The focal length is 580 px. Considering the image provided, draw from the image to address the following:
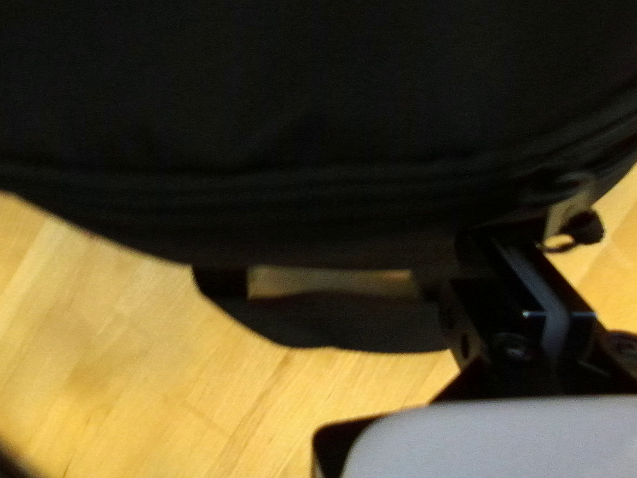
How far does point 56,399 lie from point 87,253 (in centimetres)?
7.6

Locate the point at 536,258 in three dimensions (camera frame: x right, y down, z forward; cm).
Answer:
(5.3, 0.5, 14.6)

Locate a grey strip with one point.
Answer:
[329,282]

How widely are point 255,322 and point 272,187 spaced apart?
13.3cm

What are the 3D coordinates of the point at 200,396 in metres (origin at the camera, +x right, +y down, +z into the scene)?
(-0.056, 0.075, 0.271)

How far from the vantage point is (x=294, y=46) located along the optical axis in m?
0.144

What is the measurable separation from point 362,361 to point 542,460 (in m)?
0.188

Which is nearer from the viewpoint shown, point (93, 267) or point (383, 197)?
point (383, 197)

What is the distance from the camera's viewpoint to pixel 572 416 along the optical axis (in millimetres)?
82

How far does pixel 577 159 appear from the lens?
0.135m

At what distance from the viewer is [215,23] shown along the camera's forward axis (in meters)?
0.150

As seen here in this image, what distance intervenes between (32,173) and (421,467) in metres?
0.129

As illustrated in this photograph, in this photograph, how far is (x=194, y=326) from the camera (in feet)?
0.894

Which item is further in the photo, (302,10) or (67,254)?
(67,254)

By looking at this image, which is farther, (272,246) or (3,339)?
(3,339)

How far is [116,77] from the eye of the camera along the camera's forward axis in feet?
0.498

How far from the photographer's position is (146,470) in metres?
0.273

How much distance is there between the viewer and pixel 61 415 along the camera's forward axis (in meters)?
0.280
